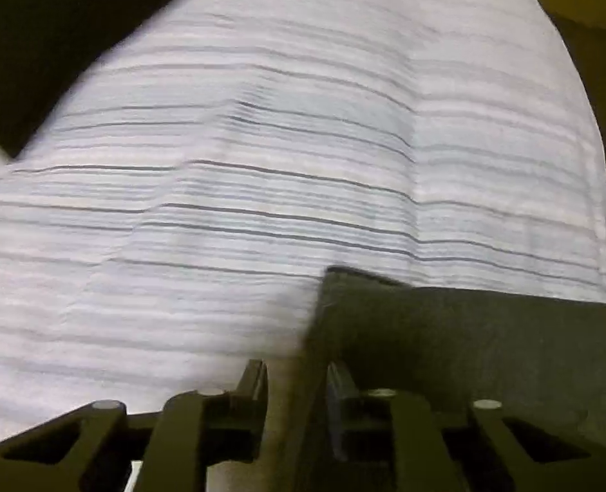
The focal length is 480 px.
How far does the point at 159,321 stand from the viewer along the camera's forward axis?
0.226 metres

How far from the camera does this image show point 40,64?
9.18 inches

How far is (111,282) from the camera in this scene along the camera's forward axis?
0.745 feet

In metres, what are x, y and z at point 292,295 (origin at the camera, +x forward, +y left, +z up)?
(0.235, 0.005, -0.024)

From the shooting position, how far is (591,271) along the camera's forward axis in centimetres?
25.8

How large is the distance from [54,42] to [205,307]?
180mm

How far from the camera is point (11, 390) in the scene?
20.9 centimetres

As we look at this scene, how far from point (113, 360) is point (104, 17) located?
199mm

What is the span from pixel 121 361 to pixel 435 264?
0.167m

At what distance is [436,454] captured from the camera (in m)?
0.074

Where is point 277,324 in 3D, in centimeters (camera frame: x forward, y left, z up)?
(23.1, 1.3, -3.8)

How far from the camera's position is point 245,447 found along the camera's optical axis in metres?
0.093

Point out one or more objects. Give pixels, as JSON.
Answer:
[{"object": "bed", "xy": [244, 198]}, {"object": "dark grey garment", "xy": [499, 360]}]

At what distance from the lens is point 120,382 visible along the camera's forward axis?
217 millimetres

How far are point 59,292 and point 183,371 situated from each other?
78 mm
